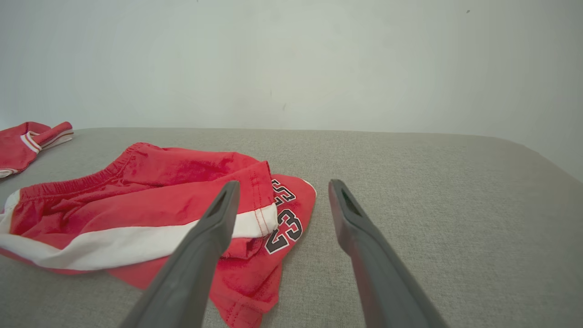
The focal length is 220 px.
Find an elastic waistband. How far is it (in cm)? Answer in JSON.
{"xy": [63, 188], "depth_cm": 23.7}
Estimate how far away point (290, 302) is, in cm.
16.7
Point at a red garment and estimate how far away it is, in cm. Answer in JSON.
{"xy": [108, 220], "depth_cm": 19.0}
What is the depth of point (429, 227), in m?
0.214
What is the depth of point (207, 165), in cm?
24.3
